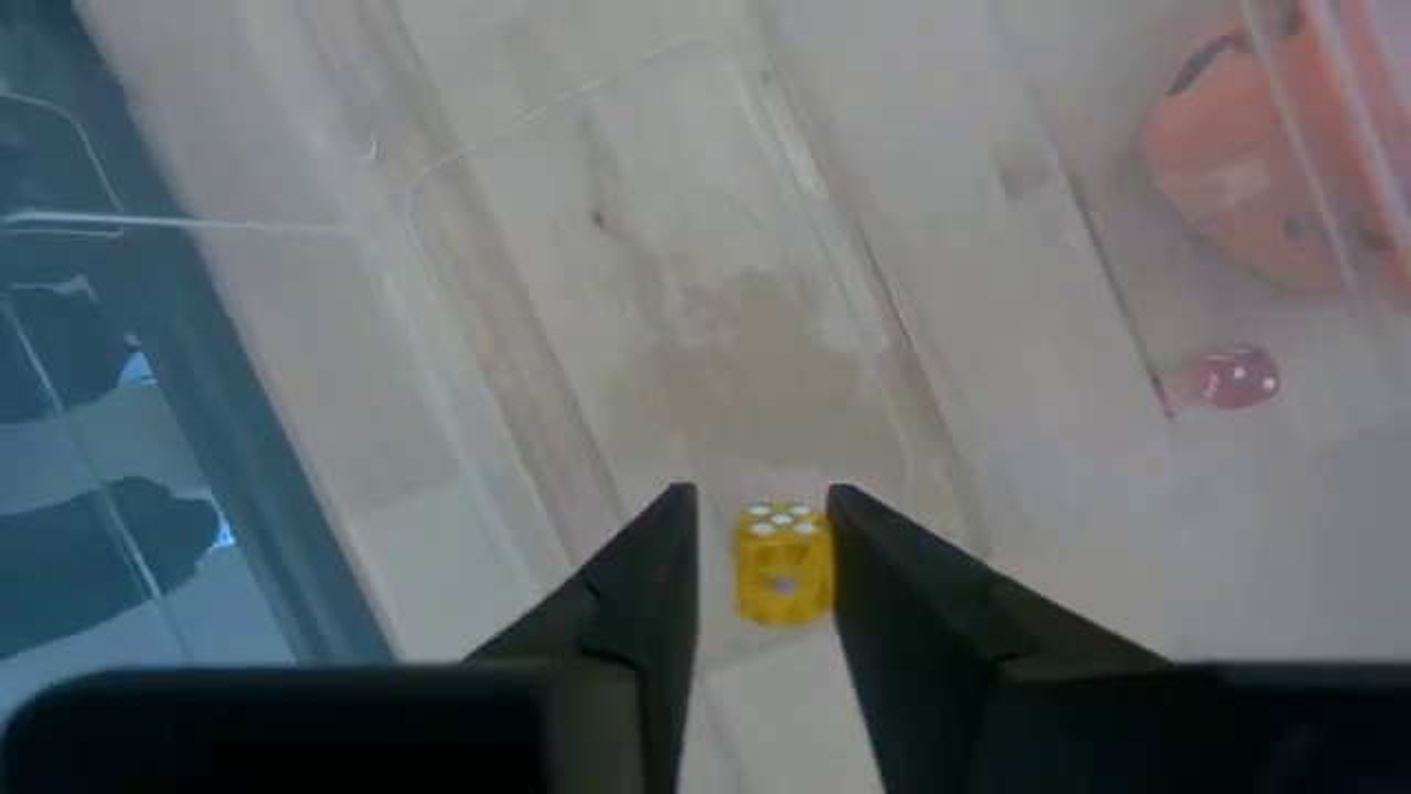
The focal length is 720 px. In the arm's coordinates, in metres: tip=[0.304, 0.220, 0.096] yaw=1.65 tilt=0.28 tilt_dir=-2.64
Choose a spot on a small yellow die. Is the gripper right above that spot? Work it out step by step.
Small yellow die: pixel (781, 561)
Spot straight below the gripper: (781, 420)
Gap right in the image ≈ 0.002 m
Gap up in the image ≈ -0.006 m
Image right, in the arm's axes = (cos(yaw), sin(yaw)) = (cos(1.65), sin(1.65)) = (-0.079, 0.997)
Image up, in the arm's axes = (-sin(yaw), cos(yaw)) = (-0.997, -0.079)
Move = gap right × image right + gap up × image up = 0.002 × (-0.079, 0.997) + (-0.006) × (-0.997, -0.079) = (0.006, 0.002) m
Goal = tip + move = (0.304, 0.220) + (0.006, 0.002) = (0.310, 0.222) m
Length of the move = √(0.006² + 0.002²) = 0.006 m
Lined up (within 0.02 m)? 0.006 < 0.02, so yes
